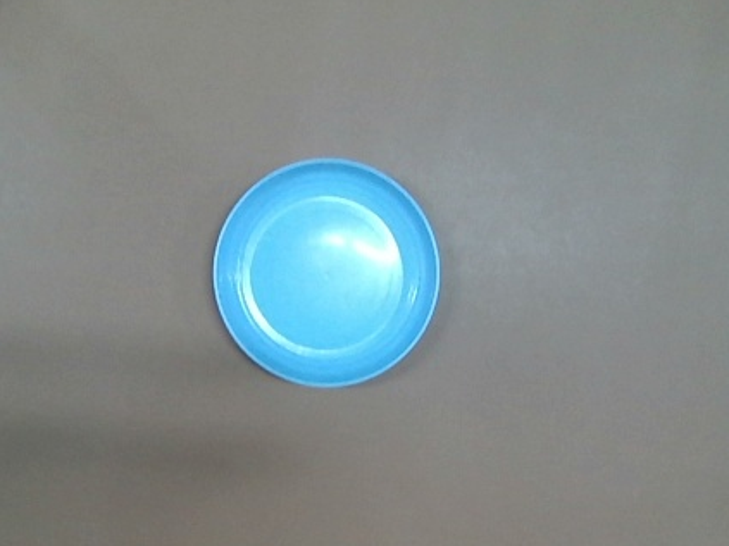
Does the blue plate fit in 4 inches of space side to side? Yes or no?

no

